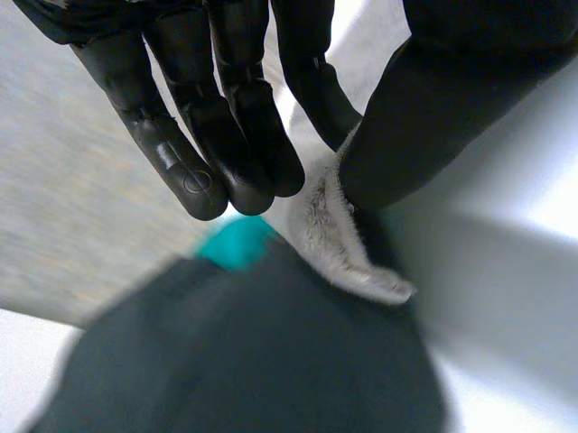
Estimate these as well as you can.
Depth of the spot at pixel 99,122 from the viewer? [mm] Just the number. 557
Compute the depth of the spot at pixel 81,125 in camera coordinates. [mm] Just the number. 549
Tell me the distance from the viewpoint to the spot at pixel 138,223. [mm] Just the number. 627
